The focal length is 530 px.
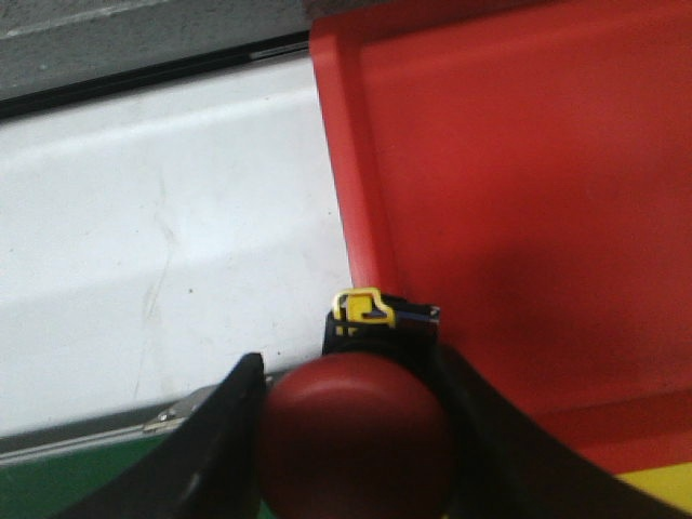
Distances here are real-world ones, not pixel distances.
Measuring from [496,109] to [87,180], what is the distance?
0.233m

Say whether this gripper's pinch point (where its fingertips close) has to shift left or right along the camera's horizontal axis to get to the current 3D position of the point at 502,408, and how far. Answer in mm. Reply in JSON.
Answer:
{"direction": "right", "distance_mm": 24}

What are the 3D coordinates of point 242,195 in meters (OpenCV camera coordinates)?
(-0.060, -0.030, 0.298)

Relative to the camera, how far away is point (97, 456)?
0.729 feet

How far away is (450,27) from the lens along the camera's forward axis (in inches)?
11.35

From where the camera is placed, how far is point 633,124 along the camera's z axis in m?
0.279

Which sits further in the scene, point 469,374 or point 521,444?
point 469,374

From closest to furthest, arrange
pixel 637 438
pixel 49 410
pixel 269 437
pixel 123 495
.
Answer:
1. pixel 123 495
2. pixel 269 437
3. pixel 637 438
4. pixel 49 410

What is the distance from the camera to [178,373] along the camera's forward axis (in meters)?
0.292

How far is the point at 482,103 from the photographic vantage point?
11.23 inches

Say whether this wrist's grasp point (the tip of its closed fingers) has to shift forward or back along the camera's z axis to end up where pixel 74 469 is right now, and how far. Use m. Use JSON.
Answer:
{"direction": "forward", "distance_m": 0.106}

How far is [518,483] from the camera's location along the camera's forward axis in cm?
6.6

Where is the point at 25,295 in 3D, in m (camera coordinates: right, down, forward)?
(-0.184, 0.027, 0.303)

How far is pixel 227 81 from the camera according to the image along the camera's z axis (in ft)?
0.996

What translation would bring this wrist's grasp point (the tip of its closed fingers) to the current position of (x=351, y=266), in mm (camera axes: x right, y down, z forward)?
(1, -23, 146)

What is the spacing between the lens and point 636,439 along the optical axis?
0.245m

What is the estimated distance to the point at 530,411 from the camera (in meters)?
0.271

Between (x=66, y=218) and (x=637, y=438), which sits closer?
(x=637, y=438)

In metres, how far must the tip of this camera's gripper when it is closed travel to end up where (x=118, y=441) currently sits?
0.151

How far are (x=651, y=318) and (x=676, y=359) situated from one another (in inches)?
0.92

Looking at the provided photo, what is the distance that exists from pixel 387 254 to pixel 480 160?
0.071m

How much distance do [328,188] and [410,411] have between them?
0.713ft

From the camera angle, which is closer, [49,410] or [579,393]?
[579,393]

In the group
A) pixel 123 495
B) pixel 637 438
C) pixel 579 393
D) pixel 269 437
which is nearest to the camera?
pixel 123 495

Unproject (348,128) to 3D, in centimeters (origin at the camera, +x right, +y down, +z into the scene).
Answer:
(0.0, -6.1, 27.0)

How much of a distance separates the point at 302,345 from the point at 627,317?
0.169 meters

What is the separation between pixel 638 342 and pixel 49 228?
326 mm
